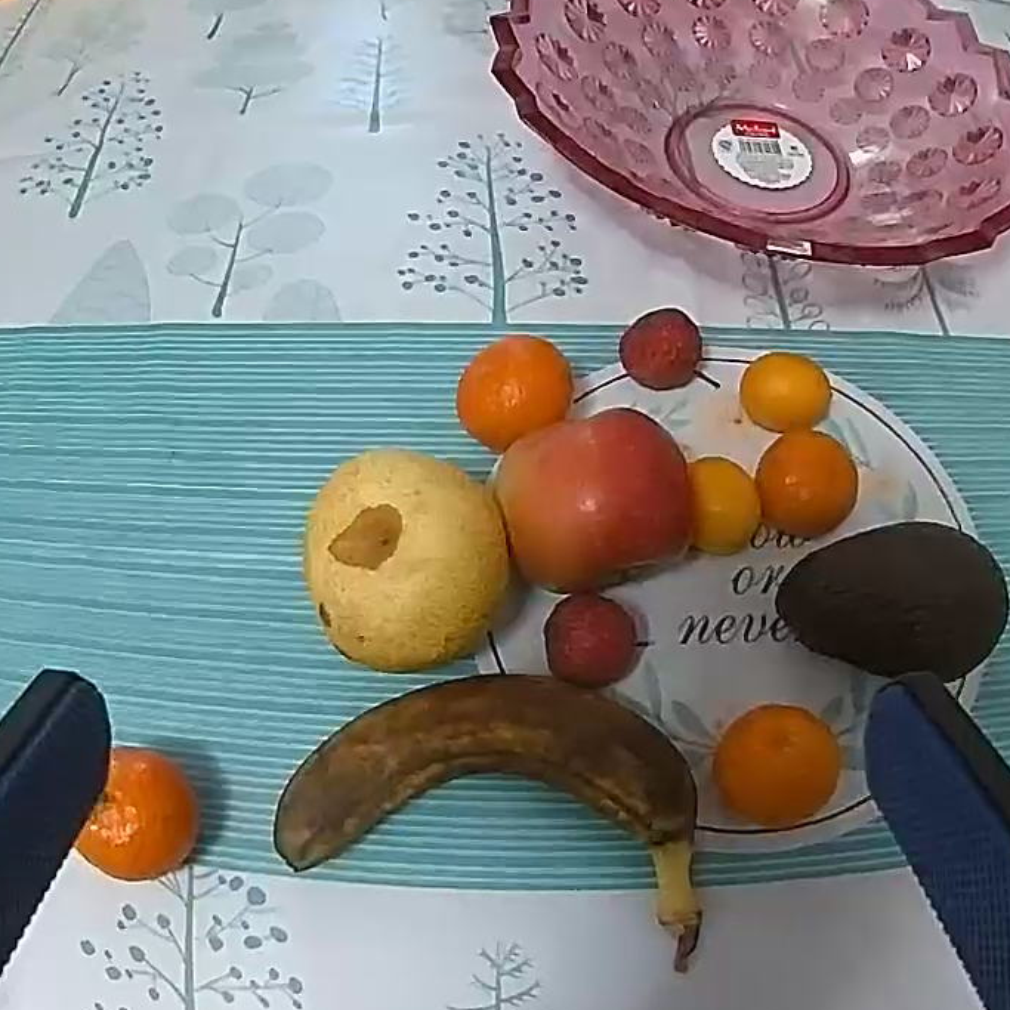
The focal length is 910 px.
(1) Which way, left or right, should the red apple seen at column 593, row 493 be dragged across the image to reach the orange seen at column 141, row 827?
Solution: left
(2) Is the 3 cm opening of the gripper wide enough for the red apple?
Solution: no
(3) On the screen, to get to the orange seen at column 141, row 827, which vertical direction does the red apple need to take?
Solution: down
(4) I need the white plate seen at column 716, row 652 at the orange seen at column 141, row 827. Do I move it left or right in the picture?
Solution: left
